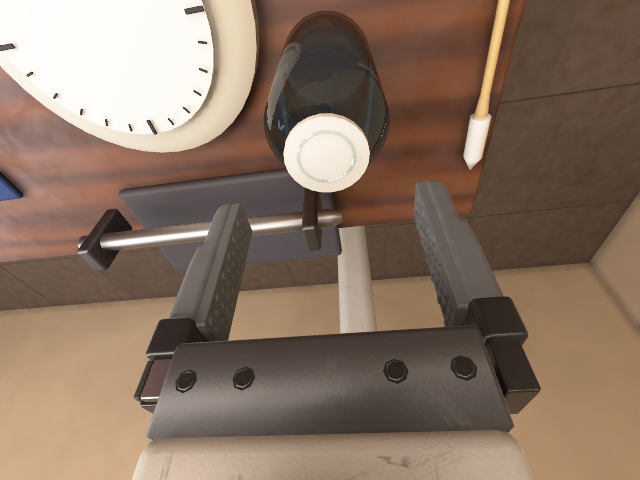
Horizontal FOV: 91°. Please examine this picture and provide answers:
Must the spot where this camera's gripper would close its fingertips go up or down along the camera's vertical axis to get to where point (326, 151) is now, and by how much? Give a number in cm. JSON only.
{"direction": "up", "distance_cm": 2.7}

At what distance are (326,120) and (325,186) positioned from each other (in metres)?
0.034

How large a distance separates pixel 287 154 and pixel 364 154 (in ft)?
0.117

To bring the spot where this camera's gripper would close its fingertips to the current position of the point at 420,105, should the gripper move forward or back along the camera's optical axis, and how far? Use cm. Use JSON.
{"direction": "forward", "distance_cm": 13.4}

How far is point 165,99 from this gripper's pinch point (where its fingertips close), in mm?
180

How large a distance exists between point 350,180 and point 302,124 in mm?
37

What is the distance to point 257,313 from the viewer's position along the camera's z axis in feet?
5.492

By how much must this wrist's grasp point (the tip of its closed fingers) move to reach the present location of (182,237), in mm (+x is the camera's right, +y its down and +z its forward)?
(-118, 11, 133)

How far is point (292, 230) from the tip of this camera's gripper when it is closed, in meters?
0.128

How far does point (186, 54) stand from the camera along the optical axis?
21.1 centimetres

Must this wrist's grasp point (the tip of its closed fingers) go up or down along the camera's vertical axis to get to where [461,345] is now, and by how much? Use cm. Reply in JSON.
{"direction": "down", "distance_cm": 3.5}

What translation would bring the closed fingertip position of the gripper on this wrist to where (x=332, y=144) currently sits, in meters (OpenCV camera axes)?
(0.002, -0.030, 0.012)

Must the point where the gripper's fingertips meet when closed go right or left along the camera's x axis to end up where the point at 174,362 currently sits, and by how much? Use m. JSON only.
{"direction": "left", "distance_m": 0.036}

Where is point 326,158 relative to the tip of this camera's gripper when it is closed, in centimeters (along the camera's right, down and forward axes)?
(0.0, -2.5, 1.7)

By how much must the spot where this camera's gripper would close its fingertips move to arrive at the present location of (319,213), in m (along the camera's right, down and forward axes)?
(-0.004, -0.008, 0.120)

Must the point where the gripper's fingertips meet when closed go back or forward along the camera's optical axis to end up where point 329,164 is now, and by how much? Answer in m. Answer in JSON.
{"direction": "forward", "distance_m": 0.020}

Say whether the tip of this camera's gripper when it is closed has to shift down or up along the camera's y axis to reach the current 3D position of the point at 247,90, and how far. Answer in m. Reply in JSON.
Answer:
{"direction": "up", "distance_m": 0.101}

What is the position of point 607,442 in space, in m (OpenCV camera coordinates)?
(0.994, 0.700, 1.089)

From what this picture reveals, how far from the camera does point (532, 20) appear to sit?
85.1 centimetres

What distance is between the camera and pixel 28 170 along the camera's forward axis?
1.033 feet
